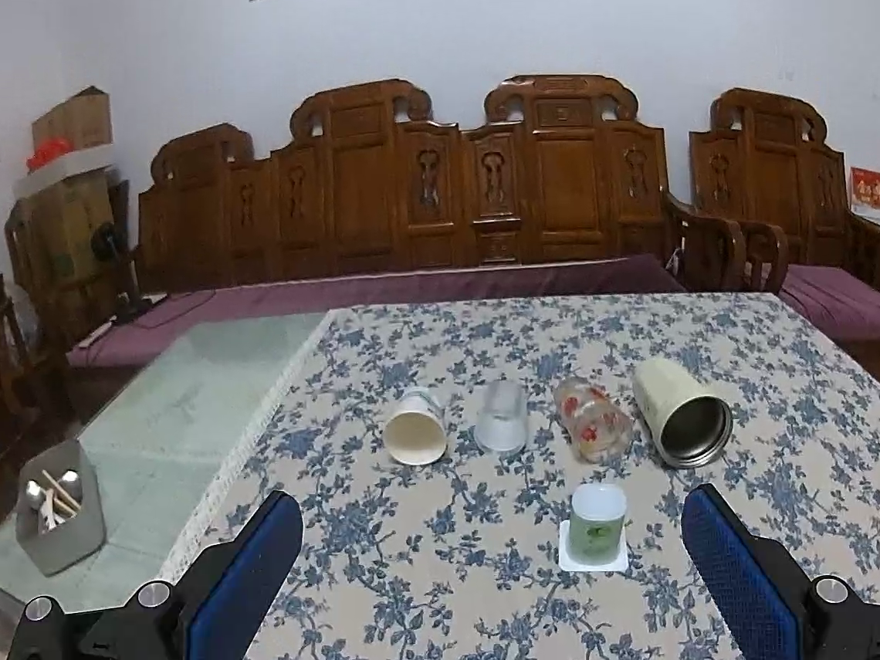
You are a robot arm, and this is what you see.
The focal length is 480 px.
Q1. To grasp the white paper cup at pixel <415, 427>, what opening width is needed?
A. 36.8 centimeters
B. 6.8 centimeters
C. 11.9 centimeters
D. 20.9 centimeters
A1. B. 6.8 centimeters

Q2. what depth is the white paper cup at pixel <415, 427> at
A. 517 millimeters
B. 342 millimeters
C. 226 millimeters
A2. A. 517 millimeters

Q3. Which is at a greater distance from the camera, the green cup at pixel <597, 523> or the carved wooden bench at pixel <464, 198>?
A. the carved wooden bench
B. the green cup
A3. A. the carved wooden bench

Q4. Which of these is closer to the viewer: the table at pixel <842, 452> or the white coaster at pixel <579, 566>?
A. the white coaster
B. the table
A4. A. the white coaster

